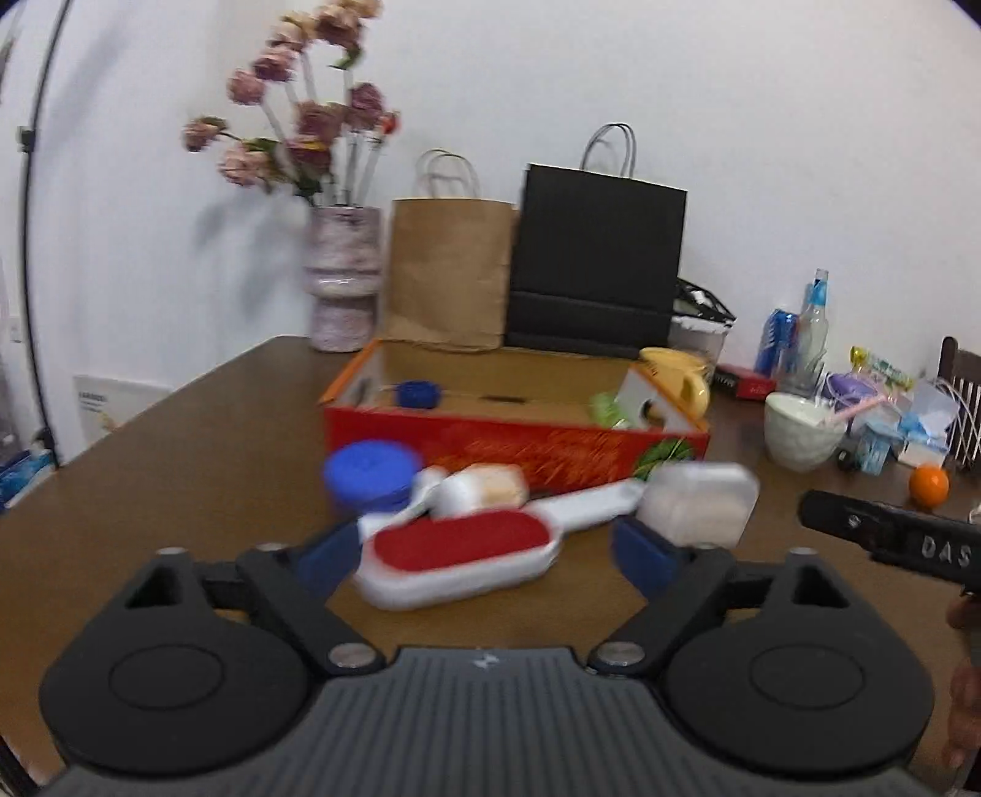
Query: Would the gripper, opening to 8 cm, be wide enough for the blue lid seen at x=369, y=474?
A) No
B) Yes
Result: B
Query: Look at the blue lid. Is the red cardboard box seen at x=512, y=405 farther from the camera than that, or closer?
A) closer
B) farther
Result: B
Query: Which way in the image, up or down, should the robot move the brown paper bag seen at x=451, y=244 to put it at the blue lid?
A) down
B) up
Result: A
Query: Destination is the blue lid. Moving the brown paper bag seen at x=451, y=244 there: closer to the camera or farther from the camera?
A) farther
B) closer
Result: B
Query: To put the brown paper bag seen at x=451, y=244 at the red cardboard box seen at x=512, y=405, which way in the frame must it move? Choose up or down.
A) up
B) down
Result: B
